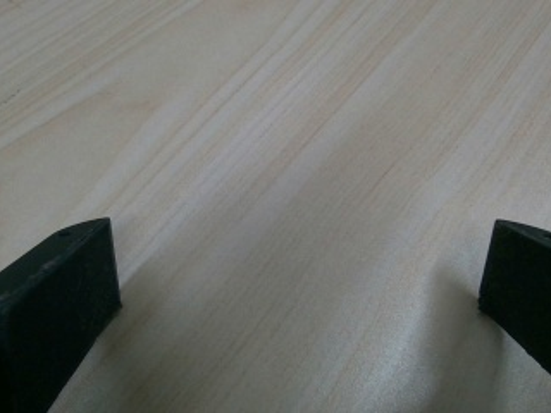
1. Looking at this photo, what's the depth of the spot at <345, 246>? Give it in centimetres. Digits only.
10.3
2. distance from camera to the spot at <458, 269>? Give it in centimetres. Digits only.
10.2
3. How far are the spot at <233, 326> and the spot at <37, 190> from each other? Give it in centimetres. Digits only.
7.1
